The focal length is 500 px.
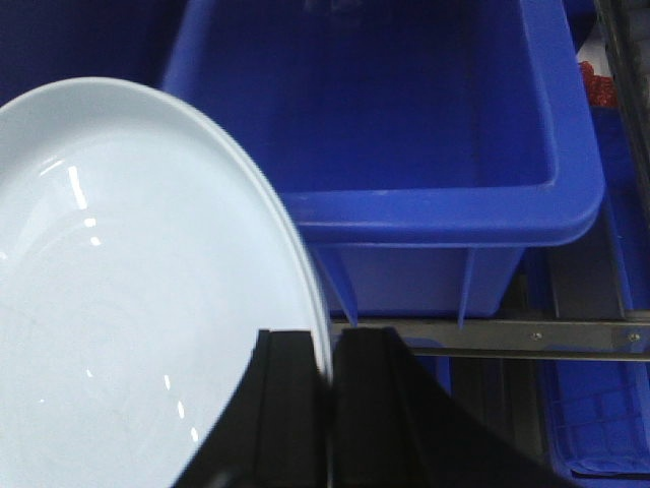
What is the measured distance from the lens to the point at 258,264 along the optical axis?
134 millimetres

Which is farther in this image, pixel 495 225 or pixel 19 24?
pixel 19 24

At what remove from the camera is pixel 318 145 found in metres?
0.43

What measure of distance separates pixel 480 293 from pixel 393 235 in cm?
11.4

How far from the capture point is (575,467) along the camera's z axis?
0.66 m

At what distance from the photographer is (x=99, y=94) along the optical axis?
0.474 ft

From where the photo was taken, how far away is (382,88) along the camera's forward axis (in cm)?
44.7

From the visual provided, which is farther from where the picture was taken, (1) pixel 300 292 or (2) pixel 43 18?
(2) pixel 43 18

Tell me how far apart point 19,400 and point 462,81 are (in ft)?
1.27

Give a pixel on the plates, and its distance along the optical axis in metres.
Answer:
[131, 304], 0.150 metres

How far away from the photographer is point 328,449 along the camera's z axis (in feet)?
0.29

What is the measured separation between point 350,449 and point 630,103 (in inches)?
17.80

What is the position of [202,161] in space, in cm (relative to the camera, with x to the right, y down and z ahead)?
(-3.4, -1.8, 14.1)

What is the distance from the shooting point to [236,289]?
13.7 cm

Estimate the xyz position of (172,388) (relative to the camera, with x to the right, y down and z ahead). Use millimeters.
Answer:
(-42, 45, 141)

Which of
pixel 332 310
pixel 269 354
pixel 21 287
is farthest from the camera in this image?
pixel 332 310

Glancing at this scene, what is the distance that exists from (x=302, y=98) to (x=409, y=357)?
39.2 centimetres

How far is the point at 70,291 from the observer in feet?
0.52
